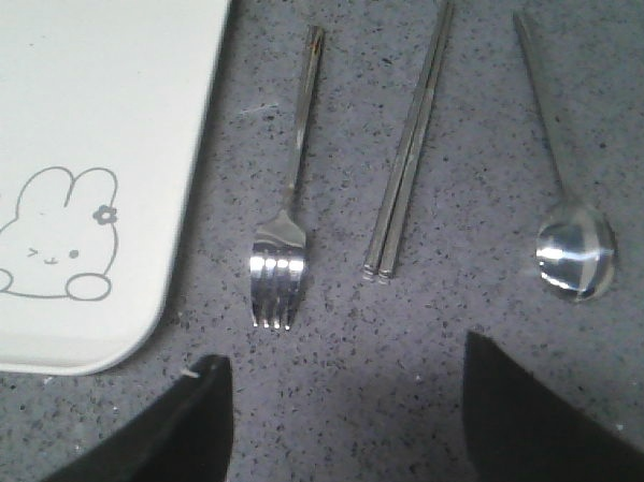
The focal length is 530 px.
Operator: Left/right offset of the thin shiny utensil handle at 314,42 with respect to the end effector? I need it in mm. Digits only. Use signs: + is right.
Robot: -20
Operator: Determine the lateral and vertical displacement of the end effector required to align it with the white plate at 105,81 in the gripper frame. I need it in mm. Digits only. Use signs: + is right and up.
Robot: -135, 52
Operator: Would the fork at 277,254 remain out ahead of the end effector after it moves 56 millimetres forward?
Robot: Yep.
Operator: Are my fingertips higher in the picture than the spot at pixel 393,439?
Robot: Yep.
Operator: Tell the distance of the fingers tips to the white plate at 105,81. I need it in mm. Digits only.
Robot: 256
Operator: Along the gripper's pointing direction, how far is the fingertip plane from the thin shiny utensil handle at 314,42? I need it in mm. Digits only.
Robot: 235
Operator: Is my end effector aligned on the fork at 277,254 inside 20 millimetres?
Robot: Nope.
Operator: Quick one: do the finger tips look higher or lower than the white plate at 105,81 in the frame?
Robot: Lower.
